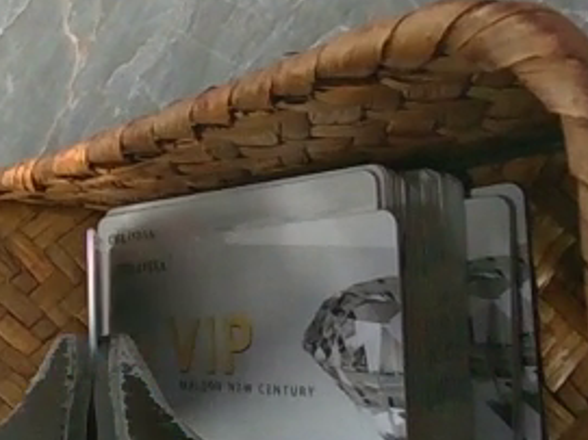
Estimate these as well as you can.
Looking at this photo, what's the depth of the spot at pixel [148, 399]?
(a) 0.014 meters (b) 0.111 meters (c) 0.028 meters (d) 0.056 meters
b
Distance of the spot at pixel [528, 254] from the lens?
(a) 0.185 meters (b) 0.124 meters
a
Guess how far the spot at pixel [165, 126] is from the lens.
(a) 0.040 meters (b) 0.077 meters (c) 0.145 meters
c
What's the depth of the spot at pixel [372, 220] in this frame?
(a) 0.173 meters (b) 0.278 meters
a
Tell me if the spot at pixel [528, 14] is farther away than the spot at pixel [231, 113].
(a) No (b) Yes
a
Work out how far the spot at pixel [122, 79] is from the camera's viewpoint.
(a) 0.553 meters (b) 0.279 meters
b
